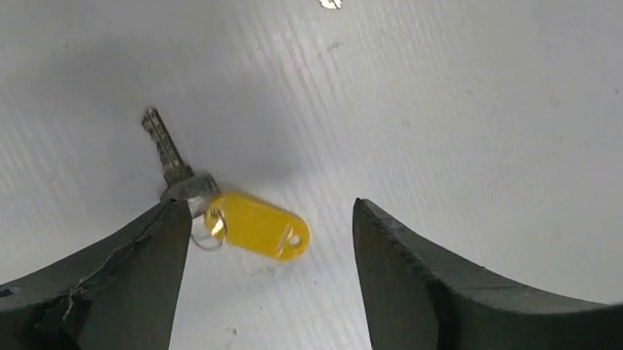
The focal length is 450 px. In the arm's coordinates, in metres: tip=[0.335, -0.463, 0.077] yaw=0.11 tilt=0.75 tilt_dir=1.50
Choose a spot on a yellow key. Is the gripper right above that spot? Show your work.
Yellow key: at (250, 224)
Where the gripper would land: (260, 196)
Offset right in the picture ≈ -0.004 m
Offset up in the picture ≈ -0.010 m
Picture right, in the arm's axes = (cos(yaw), sin(yaw)) = (cos(0.11), sin(0.11)) = (0.994, 0.110)
Picture up, in the arm's axes = (-sin(yaw), cos(yaw)) = (-0.110, 0.994)
Move = offset right × picture right + offset up × picture up = -0.004 × (0.994, 0.110) + (-0.010) × (-0.110, 0.994) = (-0.003, -0.010) m
Target = tip + move = (0.335, -0.463) + (-0.003, -0.010) = (0.332, -0.473) m
Length of the move = √((-0.003)² + (-0.010)²) = 0.010 m
Lined up (within 0.02 m)? 0.010 < 0.02, so yes
